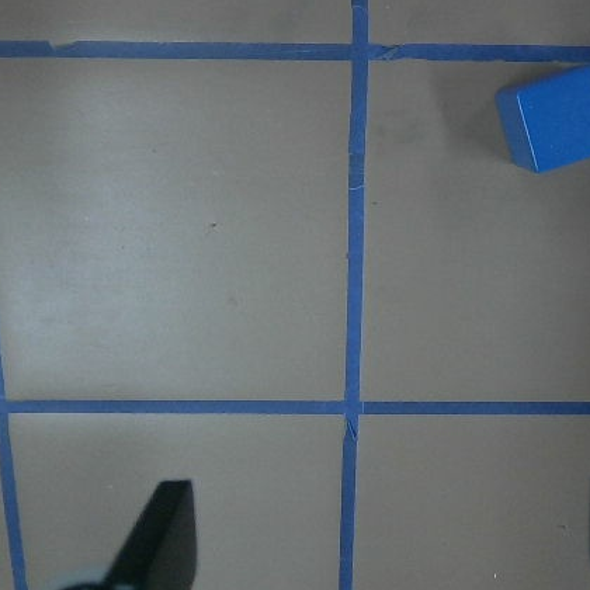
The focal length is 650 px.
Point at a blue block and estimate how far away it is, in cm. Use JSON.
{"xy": [556, 118], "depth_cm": 36.6}
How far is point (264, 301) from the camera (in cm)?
44.2
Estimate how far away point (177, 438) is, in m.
0.464
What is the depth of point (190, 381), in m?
0.454
